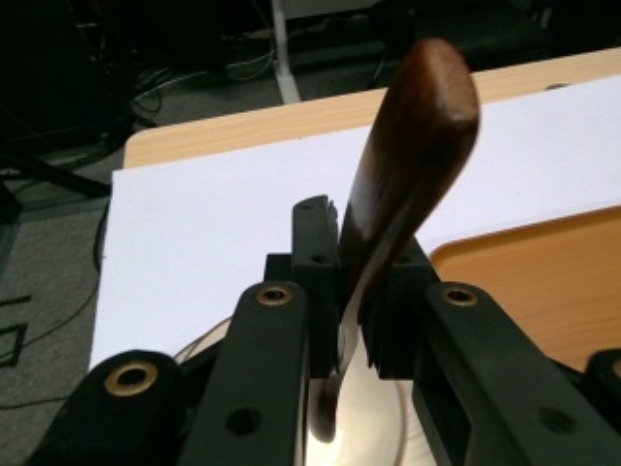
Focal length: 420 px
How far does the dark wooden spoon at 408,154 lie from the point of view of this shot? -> 5.7 centimetres or so.
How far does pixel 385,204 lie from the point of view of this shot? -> 6.5 centimetres or so.
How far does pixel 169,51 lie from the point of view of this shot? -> 174.3 centimetres or so.
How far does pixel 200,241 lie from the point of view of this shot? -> 37.0 centimetres or so.
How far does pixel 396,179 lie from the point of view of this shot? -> 6.1 centimetres or so.
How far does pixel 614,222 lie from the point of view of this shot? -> 35.3 centimetres or so.
